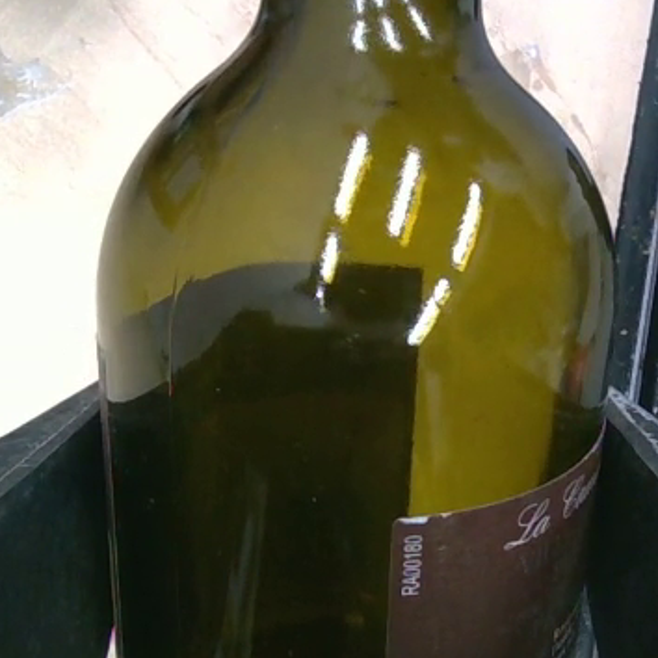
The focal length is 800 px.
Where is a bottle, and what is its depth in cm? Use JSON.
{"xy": [354, 251], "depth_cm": 8.9}
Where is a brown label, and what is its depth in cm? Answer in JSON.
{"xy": [486, 562], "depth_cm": 9.4}
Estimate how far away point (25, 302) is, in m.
0.261
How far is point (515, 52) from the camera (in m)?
0.396
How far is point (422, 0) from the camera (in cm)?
9.9
